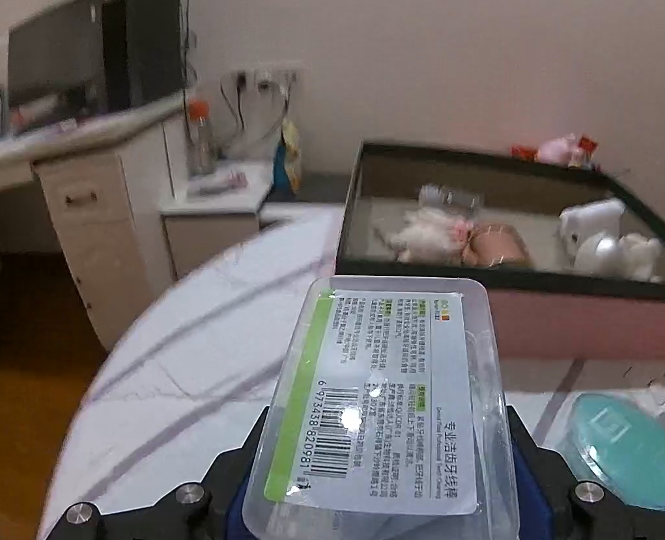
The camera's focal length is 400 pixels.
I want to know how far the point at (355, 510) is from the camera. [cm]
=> About 6.9 centimeters from the camera.
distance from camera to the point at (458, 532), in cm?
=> Roughly 6.3 centimeters.
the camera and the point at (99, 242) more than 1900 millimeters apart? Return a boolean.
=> false
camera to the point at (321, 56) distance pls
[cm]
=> It's 118.3 centimeters away.
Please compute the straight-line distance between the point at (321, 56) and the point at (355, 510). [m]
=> Just about 1.341 meters.
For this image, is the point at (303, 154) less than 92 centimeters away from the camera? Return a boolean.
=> false
